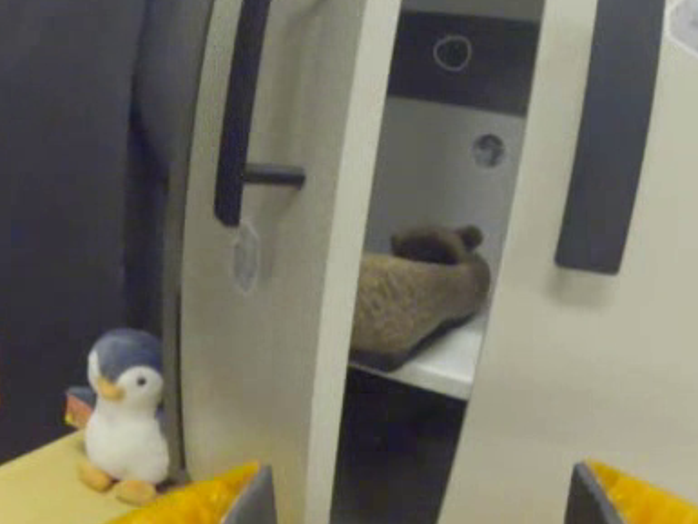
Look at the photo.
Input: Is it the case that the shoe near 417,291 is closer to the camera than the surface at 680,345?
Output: No
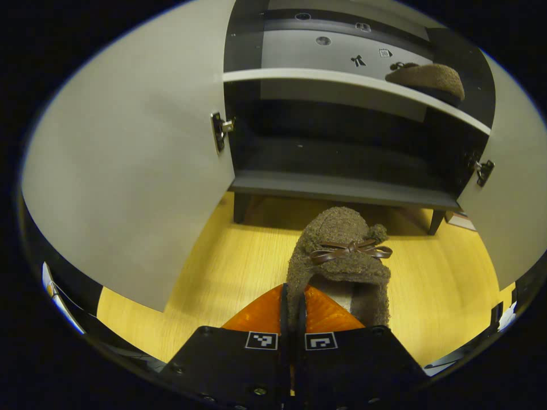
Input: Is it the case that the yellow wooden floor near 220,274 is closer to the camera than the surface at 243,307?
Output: No
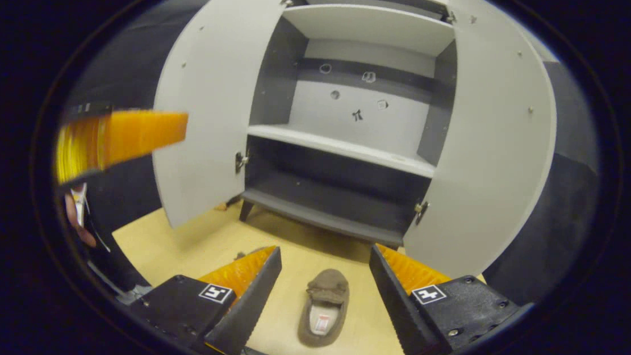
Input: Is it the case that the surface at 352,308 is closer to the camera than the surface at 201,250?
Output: Yes
